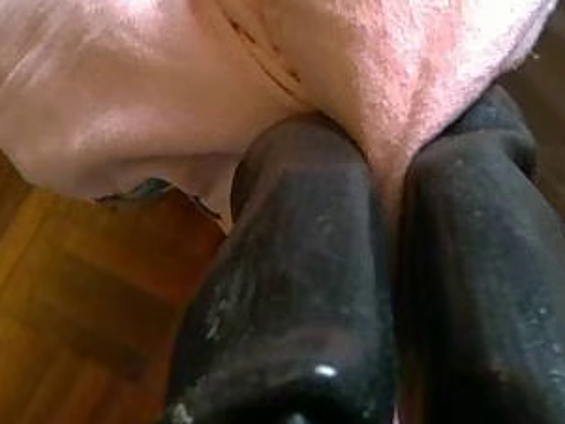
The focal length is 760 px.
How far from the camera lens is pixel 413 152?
0.073 m

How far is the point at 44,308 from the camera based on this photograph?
69.3cm

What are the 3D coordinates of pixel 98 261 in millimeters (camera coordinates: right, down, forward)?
(-169, 45, 701)

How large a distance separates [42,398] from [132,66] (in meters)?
0.630

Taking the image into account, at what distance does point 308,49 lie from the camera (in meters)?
0.079

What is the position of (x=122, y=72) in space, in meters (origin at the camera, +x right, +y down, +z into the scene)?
(-0.023, -0.020, 0.109)

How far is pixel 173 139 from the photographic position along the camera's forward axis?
10.2 cm

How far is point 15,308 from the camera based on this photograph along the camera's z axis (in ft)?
2.275

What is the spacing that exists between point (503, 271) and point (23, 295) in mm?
689

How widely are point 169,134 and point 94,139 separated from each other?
0.046 ft

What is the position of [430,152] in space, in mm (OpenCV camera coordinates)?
(14, -6, 71)

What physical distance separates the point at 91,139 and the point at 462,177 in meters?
0.062

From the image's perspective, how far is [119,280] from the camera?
698mm

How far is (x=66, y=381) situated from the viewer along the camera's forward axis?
682 mm

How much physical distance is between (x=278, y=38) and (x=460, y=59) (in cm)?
2.2

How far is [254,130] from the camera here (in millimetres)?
91

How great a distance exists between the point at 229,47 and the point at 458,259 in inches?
1.91

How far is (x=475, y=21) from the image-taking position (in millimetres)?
77
